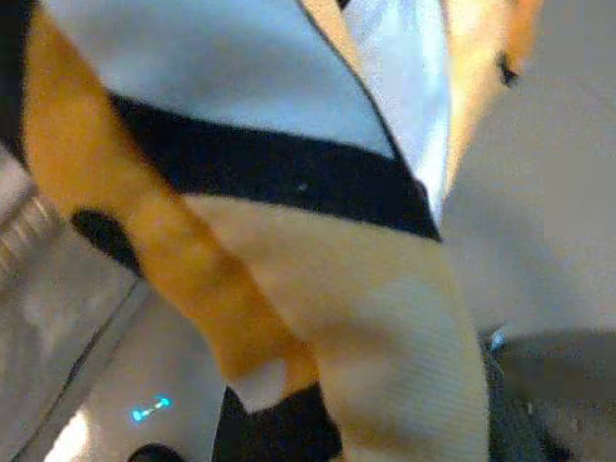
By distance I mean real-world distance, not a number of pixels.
* **dist the point at [270, 374] to the point at [99, 0]:** 4.4 cm
* **dist the point at [272, 365] to the point at [306, 302]:** 1.0 cm
* **dist the point at [355, 8] to the point at [544, 403]:** 31.4 cm
* **nearer to lens (the point at [272, 365] / the point at [544, 403]):** the point at [272, 365]
